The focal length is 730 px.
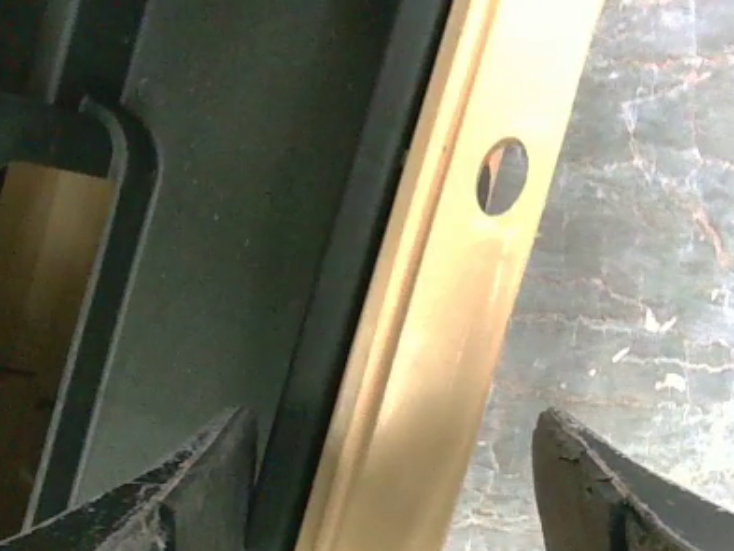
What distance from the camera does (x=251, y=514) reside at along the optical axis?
13.0 centimetres

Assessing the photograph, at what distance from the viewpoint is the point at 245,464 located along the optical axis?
5.13 inches

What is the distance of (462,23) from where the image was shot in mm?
126

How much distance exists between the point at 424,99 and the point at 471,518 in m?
0.214

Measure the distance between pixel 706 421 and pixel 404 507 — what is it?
7.74 inches

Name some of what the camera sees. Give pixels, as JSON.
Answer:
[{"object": "black tray", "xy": [241, 169]}]

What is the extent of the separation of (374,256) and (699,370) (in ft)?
0.662

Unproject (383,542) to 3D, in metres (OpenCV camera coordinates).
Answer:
(0.003, 0.047, 0.127)

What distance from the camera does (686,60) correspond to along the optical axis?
295 millimetres

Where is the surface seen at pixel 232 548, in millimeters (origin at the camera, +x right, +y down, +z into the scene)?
(-22, 45, 119)

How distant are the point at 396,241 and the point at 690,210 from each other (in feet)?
0.668

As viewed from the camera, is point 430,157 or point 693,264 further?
point 693,264

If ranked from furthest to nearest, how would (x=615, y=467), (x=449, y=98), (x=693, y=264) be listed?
(x=693, y=264), (x=449, y=98), (x=615, y=467)

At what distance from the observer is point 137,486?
101 mm

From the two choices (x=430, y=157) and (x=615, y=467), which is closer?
(x=615, y=467)

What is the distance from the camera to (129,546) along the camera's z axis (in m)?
0.081

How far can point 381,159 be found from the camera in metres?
0.131

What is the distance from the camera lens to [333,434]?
0.128 metres
